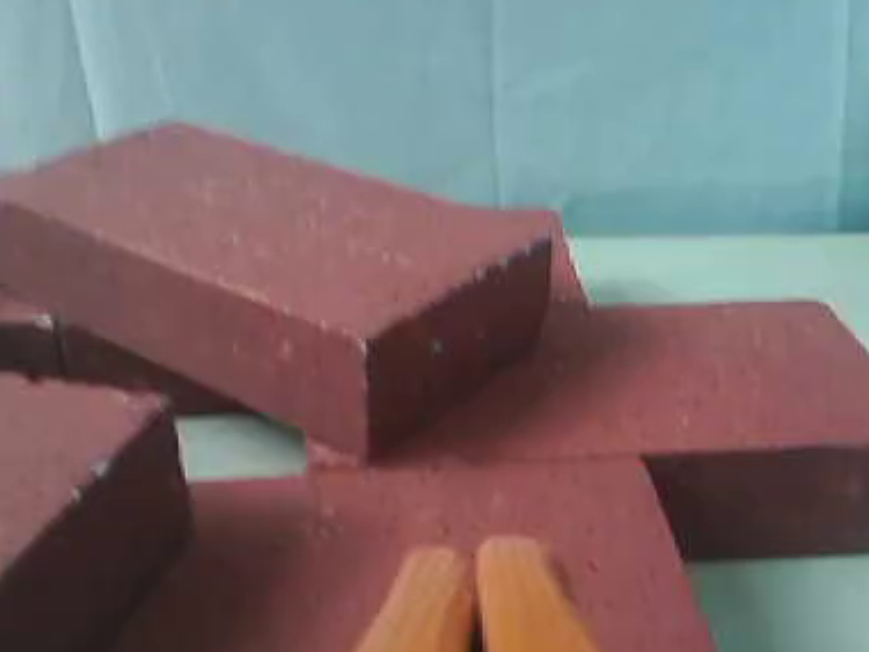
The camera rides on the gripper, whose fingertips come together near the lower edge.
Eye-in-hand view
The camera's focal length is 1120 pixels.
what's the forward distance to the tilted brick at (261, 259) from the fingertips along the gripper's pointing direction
31.3 centimeters from the fingertips.

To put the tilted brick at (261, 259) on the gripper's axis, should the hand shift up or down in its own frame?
It's down.

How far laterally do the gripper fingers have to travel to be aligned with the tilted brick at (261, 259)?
Estimate: 8.2 centimeters to the left.

